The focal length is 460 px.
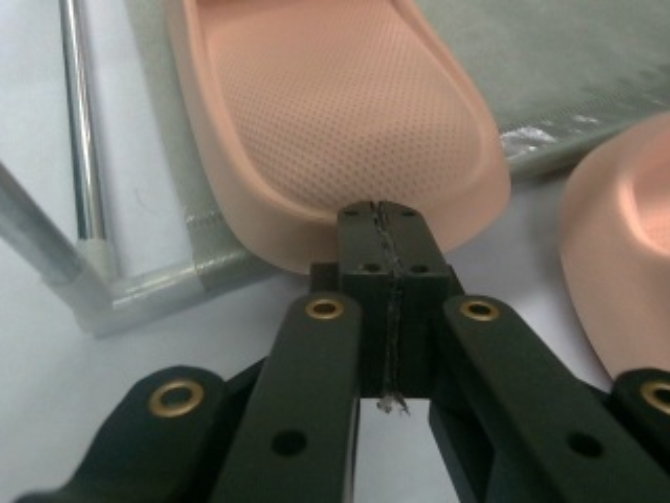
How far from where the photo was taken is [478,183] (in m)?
0.123

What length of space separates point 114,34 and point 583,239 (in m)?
0.224

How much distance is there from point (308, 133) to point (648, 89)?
0.158 meters

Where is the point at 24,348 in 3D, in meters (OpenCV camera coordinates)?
(-0.091, 0.028, 0.134)

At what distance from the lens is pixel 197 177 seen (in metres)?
0.167

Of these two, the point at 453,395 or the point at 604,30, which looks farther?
the point at 604,30

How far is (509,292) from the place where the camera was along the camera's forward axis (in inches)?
5.52

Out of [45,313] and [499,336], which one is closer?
[499,336]

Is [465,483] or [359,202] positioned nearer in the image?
[465,483]

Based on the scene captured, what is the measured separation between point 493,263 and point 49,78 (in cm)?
20.3

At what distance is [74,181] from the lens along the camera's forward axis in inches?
6.49

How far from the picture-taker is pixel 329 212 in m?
0.114

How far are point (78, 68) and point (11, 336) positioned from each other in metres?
0.125

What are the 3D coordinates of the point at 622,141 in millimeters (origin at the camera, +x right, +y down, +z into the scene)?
(81, -31, 125)

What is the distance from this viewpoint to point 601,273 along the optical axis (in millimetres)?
117

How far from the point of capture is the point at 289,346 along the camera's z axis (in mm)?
67

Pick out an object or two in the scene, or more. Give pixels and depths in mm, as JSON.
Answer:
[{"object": "slipper", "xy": [342, 116], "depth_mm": 128}]

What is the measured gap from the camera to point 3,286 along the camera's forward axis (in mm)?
146
